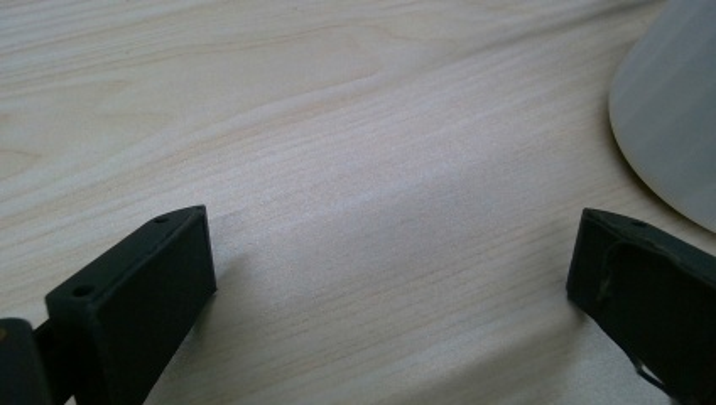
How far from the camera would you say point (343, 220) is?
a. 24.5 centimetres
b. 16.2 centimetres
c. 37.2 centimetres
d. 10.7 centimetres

d.

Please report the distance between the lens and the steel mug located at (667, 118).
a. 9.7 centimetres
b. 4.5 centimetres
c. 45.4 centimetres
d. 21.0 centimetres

a.

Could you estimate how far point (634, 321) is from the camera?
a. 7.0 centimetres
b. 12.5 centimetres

a.

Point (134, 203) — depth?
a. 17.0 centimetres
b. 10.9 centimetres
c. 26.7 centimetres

b.

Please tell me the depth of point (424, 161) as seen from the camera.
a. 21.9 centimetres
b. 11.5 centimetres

b.

